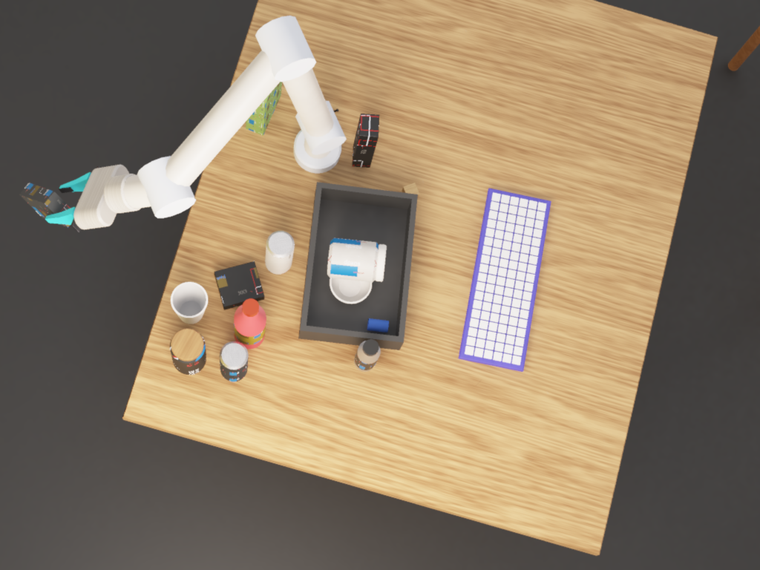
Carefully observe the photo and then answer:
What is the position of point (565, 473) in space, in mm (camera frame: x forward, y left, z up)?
(2831, -362, -368)

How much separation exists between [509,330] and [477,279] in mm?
121

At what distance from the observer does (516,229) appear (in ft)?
9.601

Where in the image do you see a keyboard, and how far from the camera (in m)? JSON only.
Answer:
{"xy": [505, 280], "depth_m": 2.898}

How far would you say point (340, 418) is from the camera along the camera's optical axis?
2815 millimetres

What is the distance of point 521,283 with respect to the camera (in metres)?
2.900

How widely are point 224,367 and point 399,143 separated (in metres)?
0.612

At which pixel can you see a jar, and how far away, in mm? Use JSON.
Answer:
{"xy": [356, 260], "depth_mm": 2779}

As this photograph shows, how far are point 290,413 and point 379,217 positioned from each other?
435 millimetres

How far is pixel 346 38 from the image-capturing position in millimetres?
3011

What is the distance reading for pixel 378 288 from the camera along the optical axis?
9.459 feet

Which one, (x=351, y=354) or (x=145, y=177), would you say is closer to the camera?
(x=145, y=177)

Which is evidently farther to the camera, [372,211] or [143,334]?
[143,334]

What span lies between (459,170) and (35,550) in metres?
1.302

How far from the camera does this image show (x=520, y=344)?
2868 millimetres

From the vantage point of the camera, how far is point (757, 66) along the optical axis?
3769mm

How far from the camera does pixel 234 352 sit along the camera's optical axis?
269.1cm

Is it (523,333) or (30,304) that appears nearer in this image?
(523,333)

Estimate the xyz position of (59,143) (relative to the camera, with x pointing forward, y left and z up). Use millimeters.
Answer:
(3535, 780, 344)
